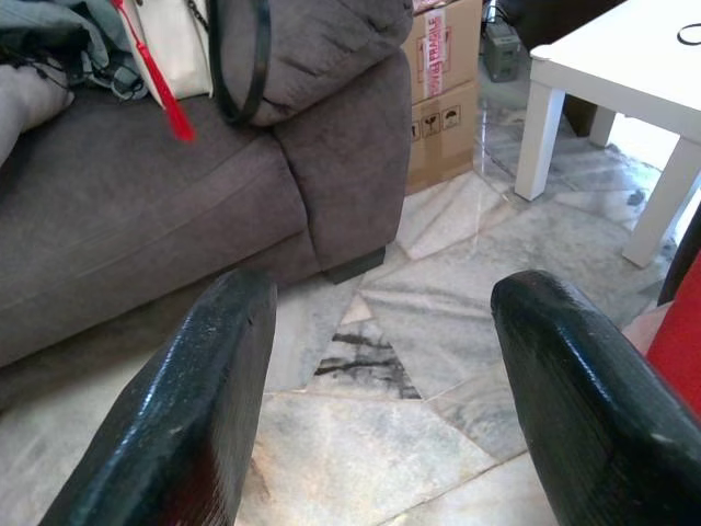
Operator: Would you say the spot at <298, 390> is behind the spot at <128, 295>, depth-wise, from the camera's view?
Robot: Yep
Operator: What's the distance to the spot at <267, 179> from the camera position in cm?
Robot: 63.5 cm
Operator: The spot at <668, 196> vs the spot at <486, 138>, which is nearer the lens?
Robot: The spot at <668, 196>
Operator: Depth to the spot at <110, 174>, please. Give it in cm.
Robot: 59.4 cm
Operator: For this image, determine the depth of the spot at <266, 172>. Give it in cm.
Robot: 63.1 cm
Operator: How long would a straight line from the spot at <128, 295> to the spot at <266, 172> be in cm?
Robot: 27.6 cm
